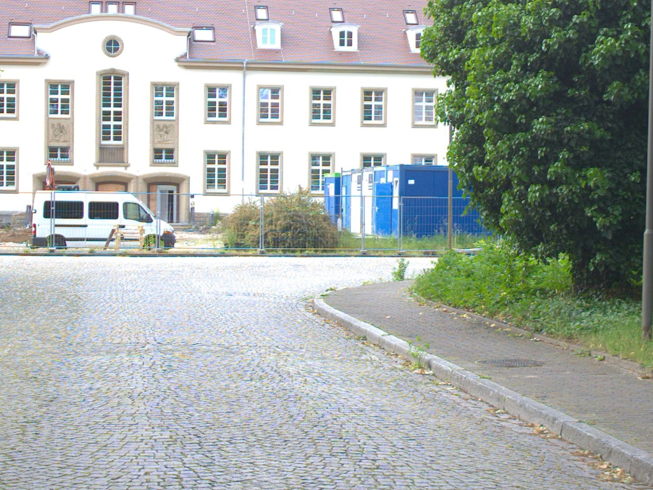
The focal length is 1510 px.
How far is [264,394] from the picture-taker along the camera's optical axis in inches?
507

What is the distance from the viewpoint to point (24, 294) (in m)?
28.6

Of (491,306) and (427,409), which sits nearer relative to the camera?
(427,409)

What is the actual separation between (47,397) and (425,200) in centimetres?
4288

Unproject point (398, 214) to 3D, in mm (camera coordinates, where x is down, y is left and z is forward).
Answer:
(-1131, -2676, 56501)

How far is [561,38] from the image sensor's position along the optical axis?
18040mm

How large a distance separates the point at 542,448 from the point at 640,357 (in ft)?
14.8

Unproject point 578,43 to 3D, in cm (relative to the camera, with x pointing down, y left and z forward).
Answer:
(-234, -295, 1776)

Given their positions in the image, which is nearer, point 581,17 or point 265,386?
point 265,386

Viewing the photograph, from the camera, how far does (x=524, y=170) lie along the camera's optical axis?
61.4ft

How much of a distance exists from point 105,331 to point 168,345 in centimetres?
214

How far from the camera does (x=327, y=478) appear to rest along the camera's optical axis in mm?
8842

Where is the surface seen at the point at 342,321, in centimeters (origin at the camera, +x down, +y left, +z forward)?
(114, -24, 2274)

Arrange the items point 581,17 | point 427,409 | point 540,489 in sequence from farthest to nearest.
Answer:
point 581,17
point 427,409
point 540,489

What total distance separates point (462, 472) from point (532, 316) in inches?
394

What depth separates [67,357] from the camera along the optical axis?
53.2 ft

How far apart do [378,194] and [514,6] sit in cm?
4166

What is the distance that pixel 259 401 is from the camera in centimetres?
1248

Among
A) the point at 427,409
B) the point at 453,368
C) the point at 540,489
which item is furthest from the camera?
the point at 453,368

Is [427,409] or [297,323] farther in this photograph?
[297,323]

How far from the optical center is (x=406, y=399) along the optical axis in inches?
522

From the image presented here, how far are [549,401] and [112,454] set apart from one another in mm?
4588

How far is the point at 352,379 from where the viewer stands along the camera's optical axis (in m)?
14.5
